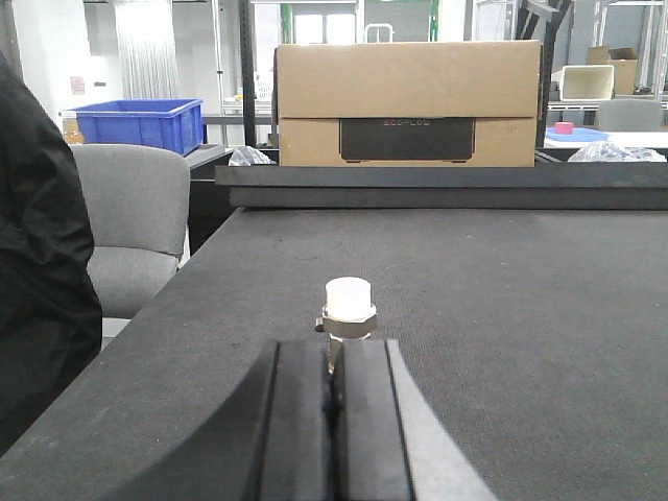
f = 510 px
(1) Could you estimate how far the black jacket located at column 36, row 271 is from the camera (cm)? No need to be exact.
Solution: 63 centimetres.
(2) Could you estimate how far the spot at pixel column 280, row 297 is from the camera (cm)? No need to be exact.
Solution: 58 centimetres.
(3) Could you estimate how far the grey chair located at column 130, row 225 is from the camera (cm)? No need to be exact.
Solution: 113 centimetres.
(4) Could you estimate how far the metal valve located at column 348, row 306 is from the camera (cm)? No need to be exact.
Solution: 36 centimetres.
